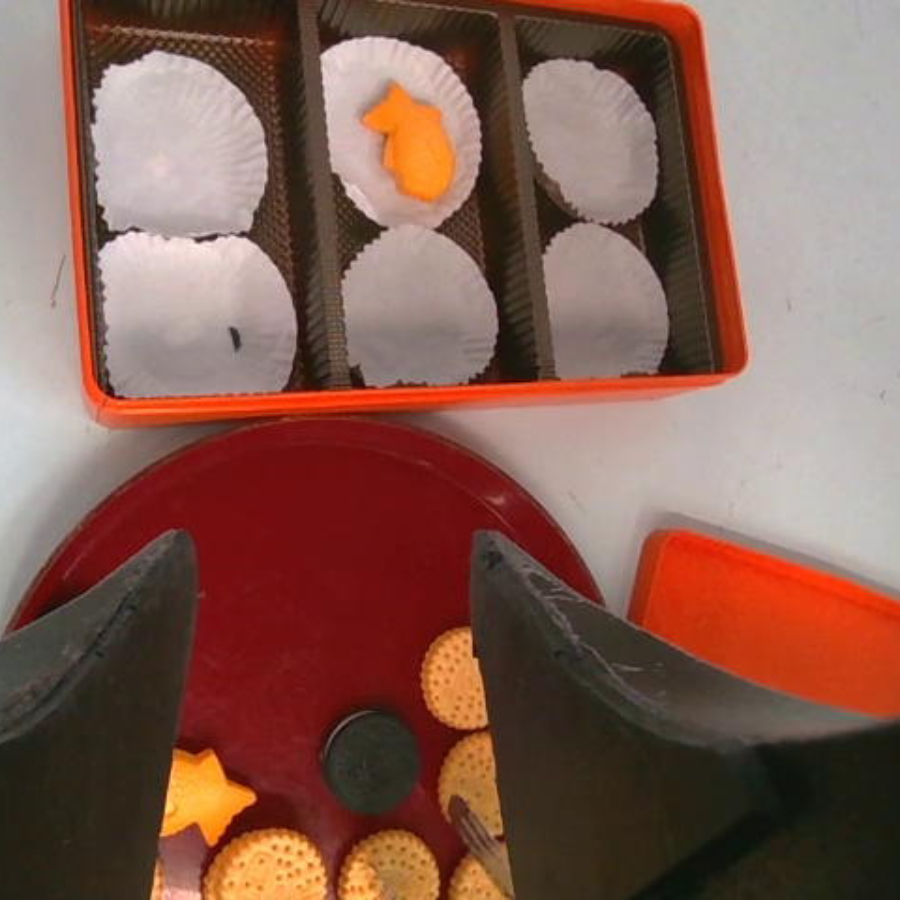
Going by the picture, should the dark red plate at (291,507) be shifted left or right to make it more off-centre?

Left

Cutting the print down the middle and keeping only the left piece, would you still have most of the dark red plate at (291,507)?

Yes

